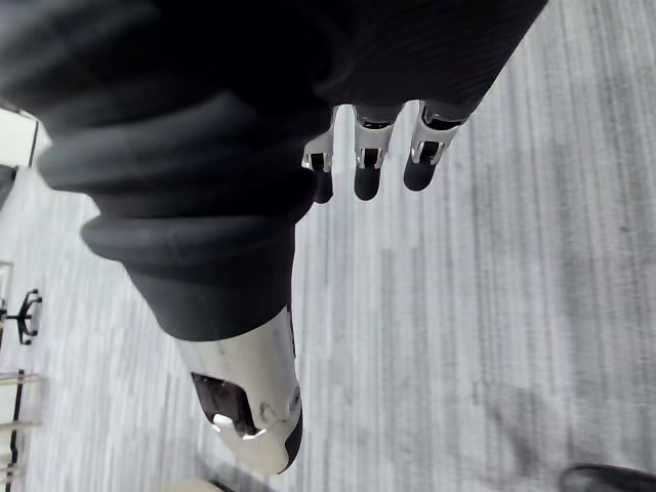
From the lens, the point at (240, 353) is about 6.8 cm away.
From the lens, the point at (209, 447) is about 96.0 cm away.
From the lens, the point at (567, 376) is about 43.1 cm away.
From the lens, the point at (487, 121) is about 55.6 cm away.
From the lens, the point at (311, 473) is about 70.4 cm away.
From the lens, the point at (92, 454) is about 162.9 cm away.
